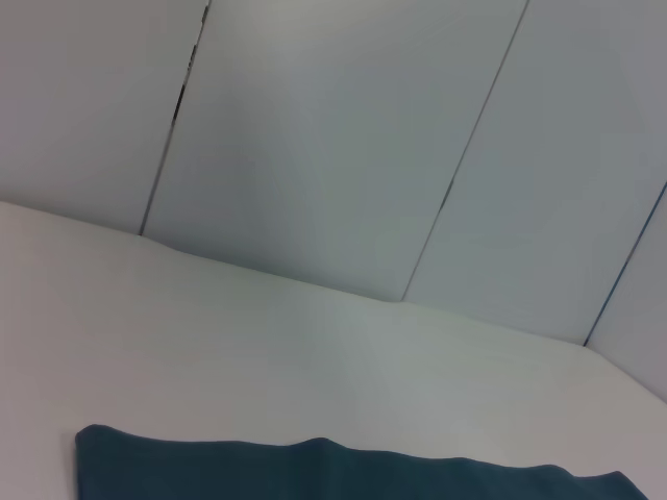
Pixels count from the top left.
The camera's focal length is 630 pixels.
Need the closer of the shirt near (344,474) and the pale panelled wall near (334,136) to the camera. Reply in plain English. -> That's the shirt.
Can you see whether the point at (91,331) or the point at (372,53) is farther from the camera? Reply in plain English. -> Farther: the point at (372,53)
camera to the point at (172,449) distance pls
Reply in plain English. -> That's 430 mm.
